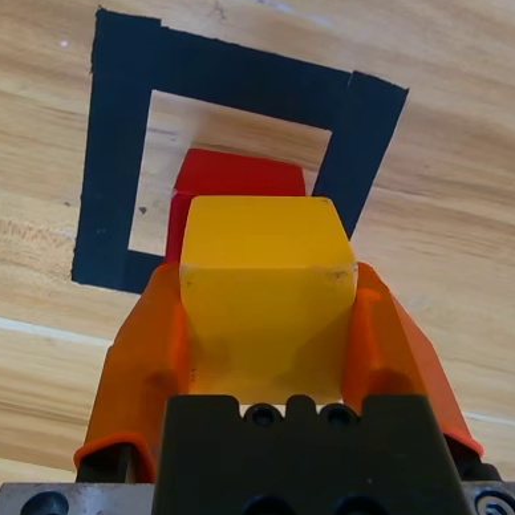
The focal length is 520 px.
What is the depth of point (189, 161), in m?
0.173
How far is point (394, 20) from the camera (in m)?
0.160
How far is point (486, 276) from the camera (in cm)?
20.4
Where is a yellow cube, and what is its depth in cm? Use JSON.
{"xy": [266, 264], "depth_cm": 12.0}
